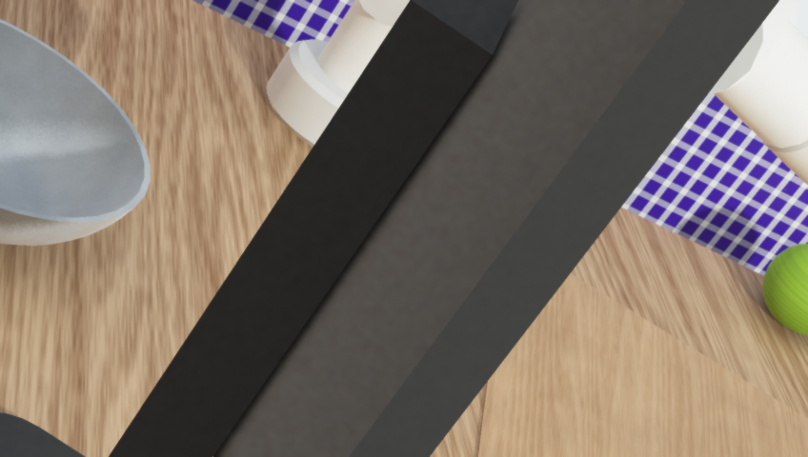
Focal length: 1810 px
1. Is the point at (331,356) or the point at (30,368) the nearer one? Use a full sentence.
Of the point at (331,356) and the point at (30,368), the shallower in depth is the point at (331,356).
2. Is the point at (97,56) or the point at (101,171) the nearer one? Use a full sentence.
Of the point at (97,56) and the point at (101,171), the shallower in depth is the point at (101,171).
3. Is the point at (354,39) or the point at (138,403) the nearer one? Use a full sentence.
Of the point at (354,39) and the point at (138,403), the shallower in depth is the point at (138,403).
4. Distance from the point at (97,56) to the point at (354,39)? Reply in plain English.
Straight-line distance, the point at (354,39) to the point at (97,56): 14.7 cm.
